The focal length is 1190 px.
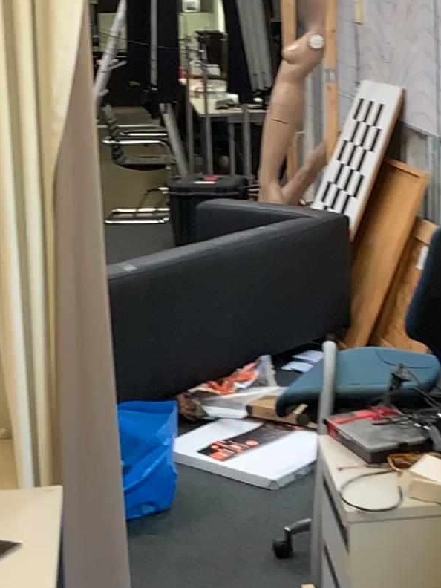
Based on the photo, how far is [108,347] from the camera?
4.43m

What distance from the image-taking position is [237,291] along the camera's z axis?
16.0 feet

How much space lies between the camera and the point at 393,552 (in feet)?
7.90

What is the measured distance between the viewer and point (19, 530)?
2.03 meters

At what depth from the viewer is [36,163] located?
2.28 m

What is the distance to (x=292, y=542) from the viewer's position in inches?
140

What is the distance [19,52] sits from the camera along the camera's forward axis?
2.25 meters

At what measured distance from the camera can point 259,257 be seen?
16.2 feet
